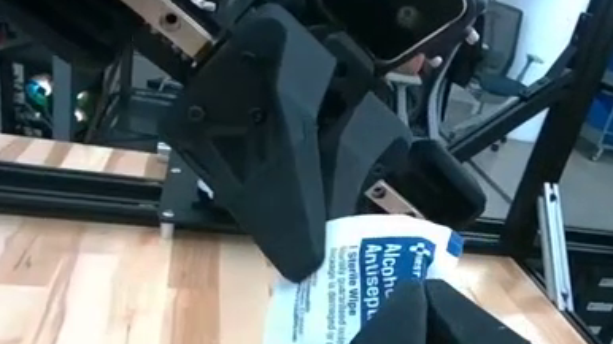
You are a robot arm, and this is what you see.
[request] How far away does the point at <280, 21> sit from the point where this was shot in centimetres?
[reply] Its depth is about 17.3 cm.
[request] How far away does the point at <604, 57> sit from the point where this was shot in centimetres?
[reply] Its depth is about 51.9 cm.
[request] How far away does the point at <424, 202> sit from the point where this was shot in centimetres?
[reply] Its depth is about 21.8 cm.
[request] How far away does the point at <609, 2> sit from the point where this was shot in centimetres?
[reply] Its depth is about 50.0 cm.
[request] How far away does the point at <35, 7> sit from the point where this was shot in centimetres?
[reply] Its depth is about 17.7 cm.
